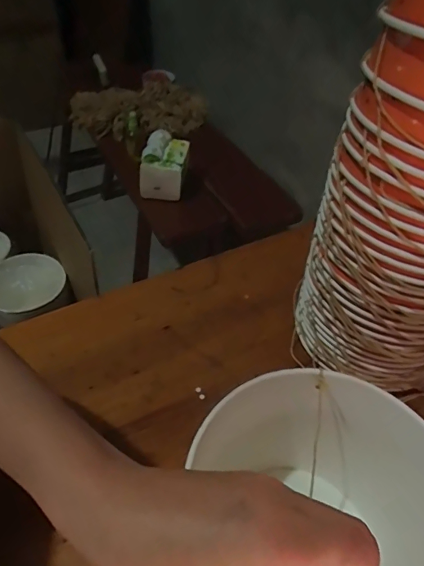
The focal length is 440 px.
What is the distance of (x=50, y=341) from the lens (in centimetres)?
46.9

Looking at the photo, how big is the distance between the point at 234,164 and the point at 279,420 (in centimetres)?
102.3

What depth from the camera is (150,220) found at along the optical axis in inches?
41.27

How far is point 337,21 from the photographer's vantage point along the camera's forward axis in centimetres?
101.9

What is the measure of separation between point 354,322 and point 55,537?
30.6 cm

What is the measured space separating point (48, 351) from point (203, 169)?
34.74 inches

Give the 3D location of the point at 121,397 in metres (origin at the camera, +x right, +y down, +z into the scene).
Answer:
(-0.089, 0.113, 0.434)

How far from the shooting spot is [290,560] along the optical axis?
173mm

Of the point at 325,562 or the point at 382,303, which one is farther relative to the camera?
the point at 382,303

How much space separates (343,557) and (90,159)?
160.5 centimetres

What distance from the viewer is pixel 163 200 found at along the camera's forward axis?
1.026m

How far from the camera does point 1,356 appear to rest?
28.7 cm

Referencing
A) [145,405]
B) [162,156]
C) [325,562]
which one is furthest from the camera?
[162,156]

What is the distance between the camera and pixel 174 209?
1.043 metres

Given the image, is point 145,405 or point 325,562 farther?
point 145,405

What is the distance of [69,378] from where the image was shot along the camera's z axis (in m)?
0.445

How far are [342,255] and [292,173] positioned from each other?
929 mm

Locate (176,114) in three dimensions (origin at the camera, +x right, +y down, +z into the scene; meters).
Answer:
(-0.097, -0.459, 1.199)

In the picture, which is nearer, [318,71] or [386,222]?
[386,222]

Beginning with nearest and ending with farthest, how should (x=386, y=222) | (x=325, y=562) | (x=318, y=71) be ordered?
1. (x=325, y=562)
2. (x=386, y=222)
3. (x=318, y=71)

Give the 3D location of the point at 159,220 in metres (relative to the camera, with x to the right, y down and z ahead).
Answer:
(-0.126, -0.149, 1.053)

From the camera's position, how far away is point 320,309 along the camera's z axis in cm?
42.8

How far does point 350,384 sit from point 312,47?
995 mm
